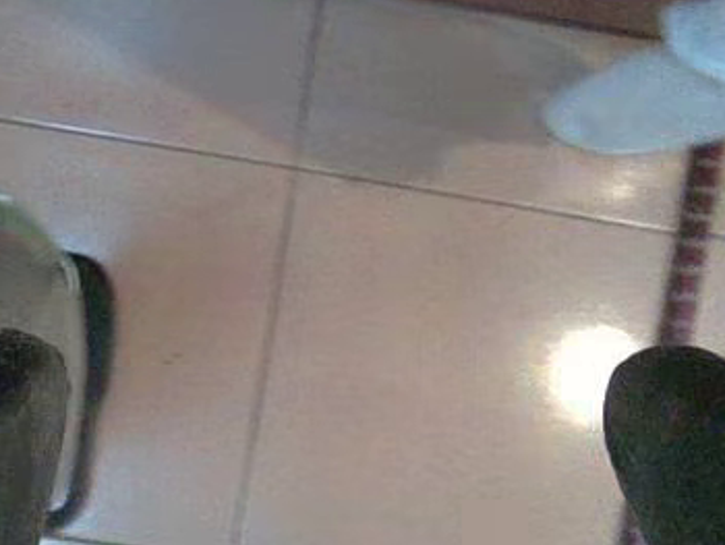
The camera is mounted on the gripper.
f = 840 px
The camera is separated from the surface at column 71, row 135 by 0.576 metres.
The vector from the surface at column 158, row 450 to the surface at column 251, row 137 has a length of 0.236 metres.
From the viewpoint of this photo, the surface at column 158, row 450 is 0.597 metres away.
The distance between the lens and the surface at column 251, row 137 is 0.591 metres.
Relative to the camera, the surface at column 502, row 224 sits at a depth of 0.623 metres.
